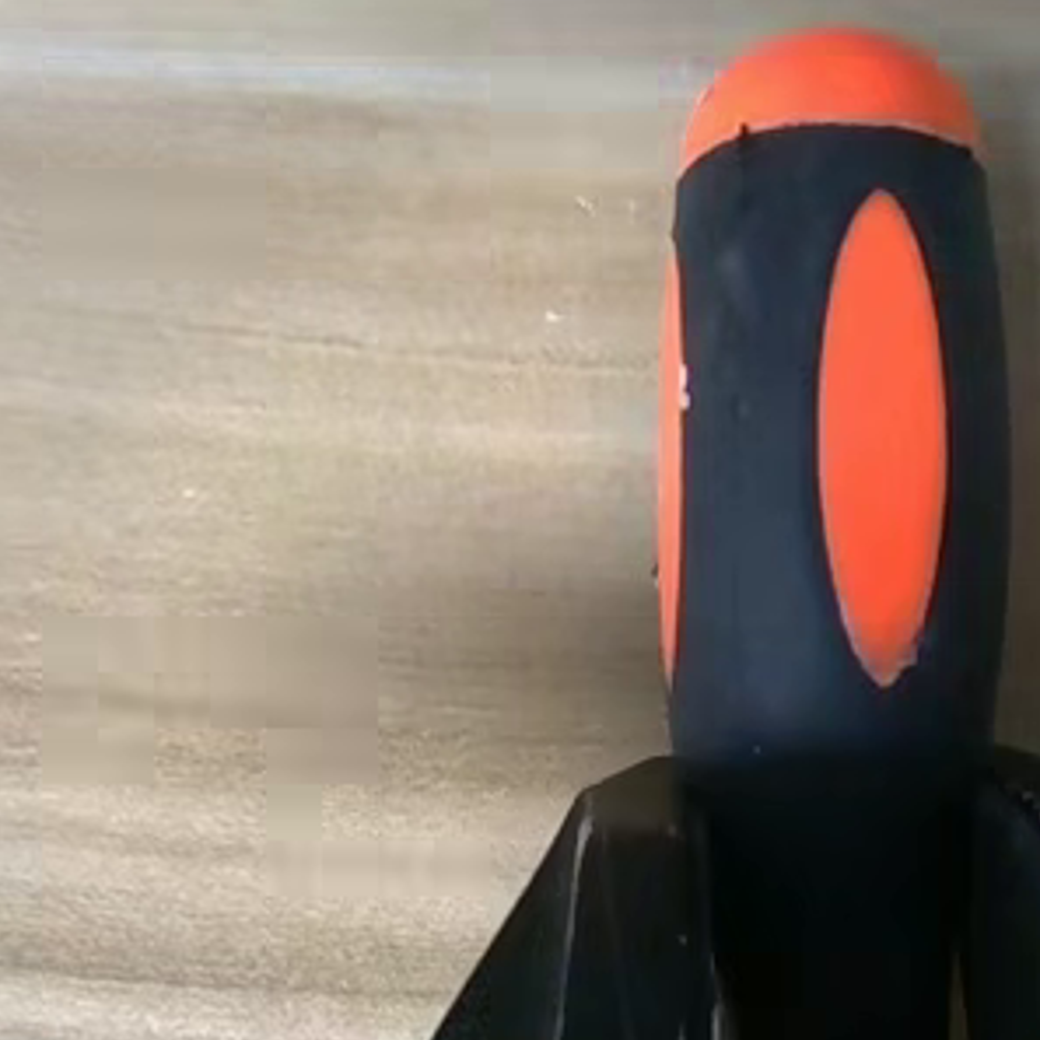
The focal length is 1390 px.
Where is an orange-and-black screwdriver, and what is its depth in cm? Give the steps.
Location: (828, 498)
Opposite edges: (674, 752), (982, 752)
Apparent size = 982 − 674 = 308 px
Actual size ≈ 2.0 cm
Distance from the camera = focal length × actual size ÷ apparent size = 1390 × 2.0 ÷ 308 = 9.0 cm
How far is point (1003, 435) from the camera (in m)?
0.093
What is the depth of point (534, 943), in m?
0.076
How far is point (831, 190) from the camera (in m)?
0.088
